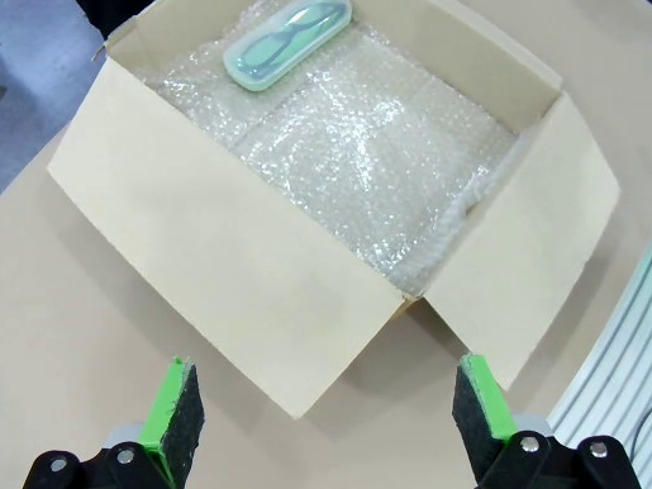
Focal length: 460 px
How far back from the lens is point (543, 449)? 9.3 centimeters
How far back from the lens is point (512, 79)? 41.4 centimeters
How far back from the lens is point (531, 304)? 35.2 centimeters
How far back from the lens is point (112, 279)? 41.3 centimeters
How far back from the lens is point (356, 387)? 39.6 centimeters
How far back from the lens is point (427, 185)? 44.3 centimeters
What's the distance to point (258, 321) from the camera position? 33.8 centimeters
